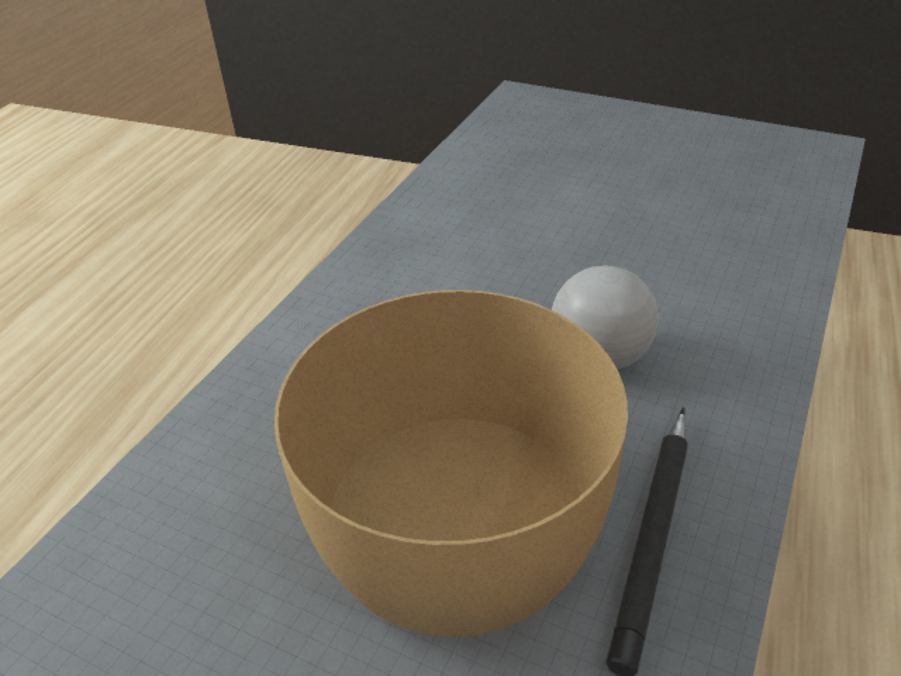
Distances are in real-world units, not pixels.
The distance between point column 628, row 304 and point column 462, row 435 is 107 mm.
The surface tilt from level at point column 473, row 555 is 90°.
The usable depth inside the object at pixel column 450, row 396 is 76 mm.
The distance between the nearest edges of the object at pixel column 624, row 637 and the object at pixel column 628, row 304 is 34 mm.
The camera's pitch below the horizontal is 41°.
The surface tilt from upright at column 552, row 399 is 9°.
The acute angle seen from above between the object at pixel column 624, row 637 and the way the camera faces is 23°.
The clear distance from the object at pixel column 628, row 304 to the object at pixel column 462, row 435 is 37 mm.
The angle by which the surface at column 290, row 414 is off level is 89°.
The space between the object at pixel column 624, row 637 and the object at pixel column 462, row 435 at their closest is 18 mm.
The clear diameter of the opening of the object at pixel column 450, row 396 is 137 mm.
